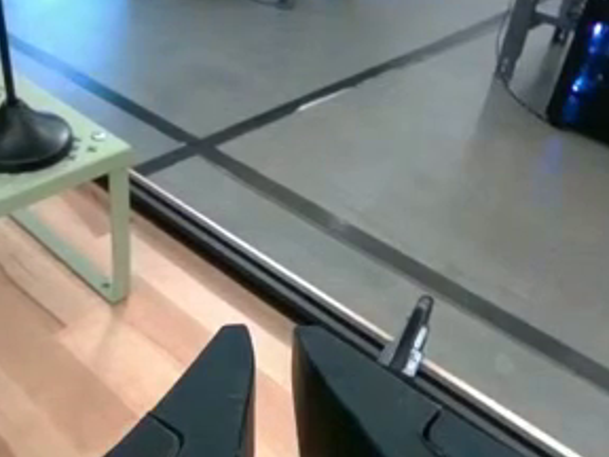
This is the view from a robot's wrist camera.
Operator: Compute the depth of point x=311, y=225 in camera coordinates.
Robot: 7 feet
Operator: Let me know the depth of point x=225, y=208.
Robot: 7 feet
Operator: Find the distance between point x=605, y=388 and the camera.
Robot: 6 feet
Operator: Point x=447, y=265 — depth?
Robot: 6 feet
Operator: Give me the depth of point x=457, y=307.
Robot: 6 feet
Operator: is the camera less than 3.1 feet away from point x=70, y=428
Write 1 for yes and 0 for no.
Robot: 1
